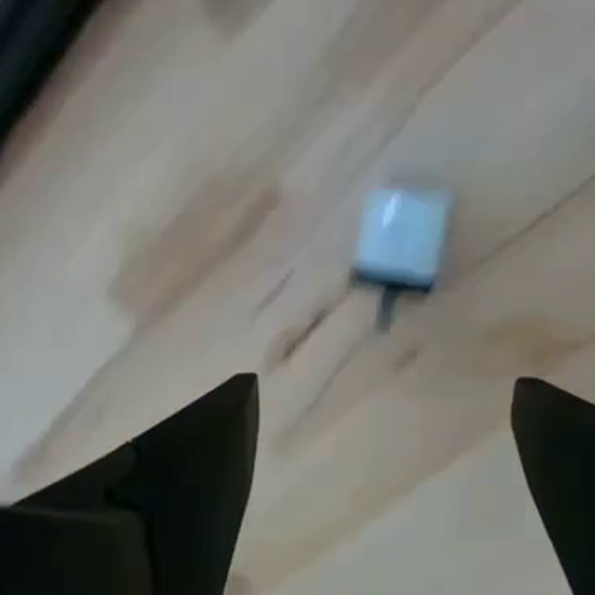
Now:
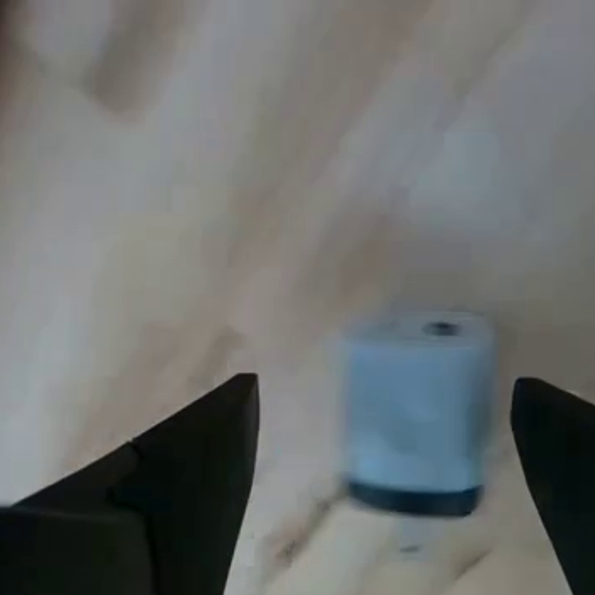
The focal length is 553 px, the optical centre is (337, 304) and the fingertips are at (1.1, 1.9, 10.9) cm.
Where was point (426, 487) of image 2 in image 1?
[404, 275]
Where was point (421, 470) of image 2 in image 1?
[405, 261]
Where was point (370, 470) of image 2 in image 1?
[371, 257]
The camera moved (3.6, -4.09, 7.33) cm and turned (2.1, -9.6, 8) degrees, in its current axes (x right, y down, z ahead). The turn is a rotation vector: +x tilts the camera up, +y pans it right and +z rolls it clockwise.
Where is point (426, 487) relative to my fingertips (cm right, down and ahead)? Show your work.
Match in image 1: (404, 275)
Lens distortion: small
Without the rotation = (404, 275) rotated by (-2.1, 9.6, -8) degrees = (497, 279)
Shift in y = 279 - 487 = -208 px
Pixels from centre = 279 - 304 = -25 px
Depth = (focal length * move down - pixels from centre * move ahead) / shift = (553 * (-4.09) - (-25) * 7.33) / (-208) = (-2261.77 - (-183.25)) / (-208) = -2078.52 / (-208) = 10.0 cm
Right of the camera = (x - centre x) * depth / focal length = (426 - 337) * 10.0 / 553 = 1.6 cm
Down from the camera = (y - centre y) * depth / focal length = (487 - 304) * 10.0 / 553 = 3.3 cm
Offset = (right, down, depth) - fingertips = (1.6, 3.3, 10.0) - (1.1, 1.9, 10.9) = (0.5, 1.4, -0.9) cm
If I closed now, would that point be between the fingertips? maybe
